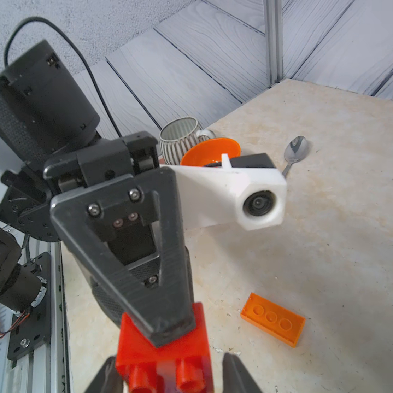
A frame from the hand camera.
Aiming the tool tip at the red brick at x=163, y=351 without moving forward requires 0.4cm to the left and 1.7cm up.
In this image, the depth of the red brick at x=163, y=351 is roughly 7.9cm.
